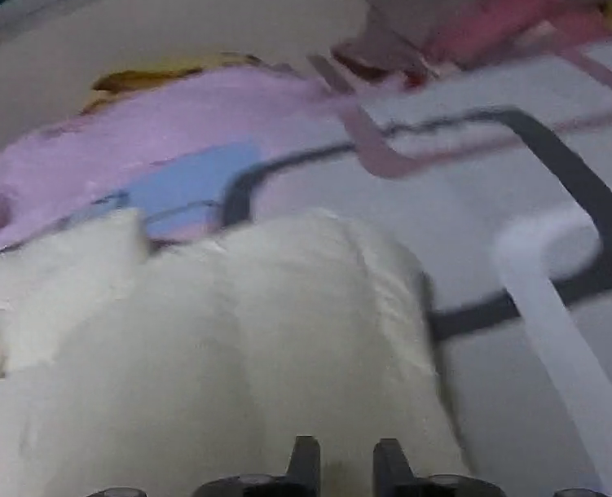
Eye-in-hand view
Question: how far away is the spot at [71, 214] from the camera in this shot
Roughly is fine.
Answer: The camera sees the spot at [71, 214] at a depth of 0.55m.

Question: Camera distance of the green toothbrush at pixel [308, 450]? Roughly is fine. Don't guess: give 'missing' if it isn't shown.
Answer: missing

Question: Say the depth of the pink blanket at pixel [83, 150]. Roughly is fine. Don't guess: give 'missing' if it isn't shown.
Answer: The distance from the camera to the pink blanket at pixel [83, 150] is 0.76m.

Question: Has the spot at [450, 72] got more than 2m of space between it and the camera?
Answer: no

